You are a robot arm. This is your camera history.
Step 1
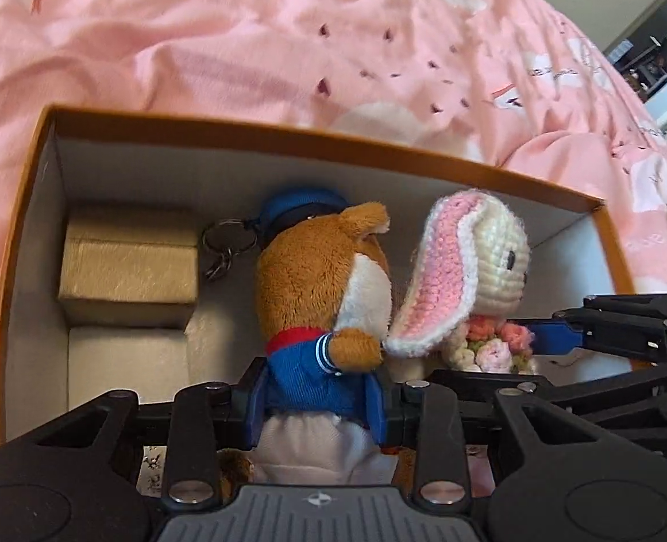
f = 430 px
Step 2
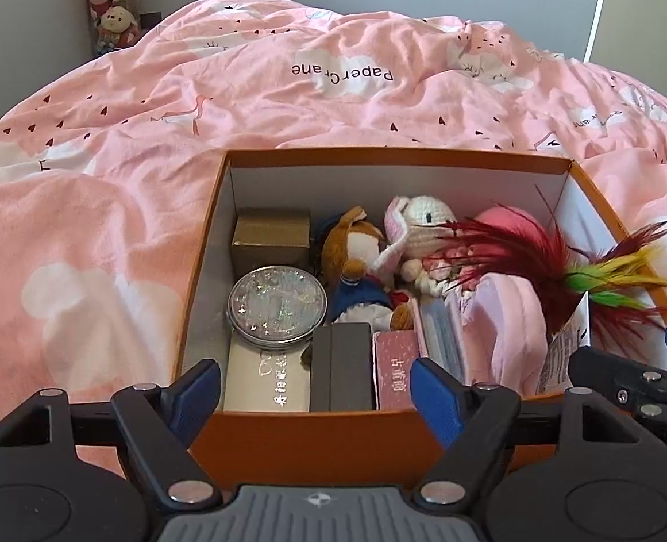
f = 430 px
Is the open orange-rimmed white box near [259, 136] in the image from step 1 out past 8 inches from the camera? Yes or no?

no

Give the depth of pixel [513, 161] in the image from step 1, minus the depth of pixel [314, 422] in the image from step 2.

8.5 inches

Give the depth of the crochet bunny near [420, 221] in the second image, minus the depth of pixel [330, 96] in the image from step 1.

1.8 inches

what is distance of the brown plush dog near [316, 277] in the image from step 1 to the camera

approx. 5.8 inches

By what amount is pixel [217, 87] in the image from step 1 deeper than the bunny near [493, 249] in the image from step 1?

approx. 3.1 inches

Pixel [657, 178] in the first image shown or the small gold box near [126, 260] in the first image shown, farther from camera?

pixel [657, 178] in the first image shown

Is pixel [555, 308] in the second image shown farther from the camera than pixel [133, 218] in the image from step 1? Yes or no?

yes

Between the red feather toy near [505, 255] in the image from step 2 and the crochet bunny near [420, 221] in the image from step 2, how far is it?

approx. 2.7 inches

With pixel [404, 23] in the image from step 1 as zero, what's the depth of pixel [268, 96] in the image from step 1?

approx. -7.1 inches

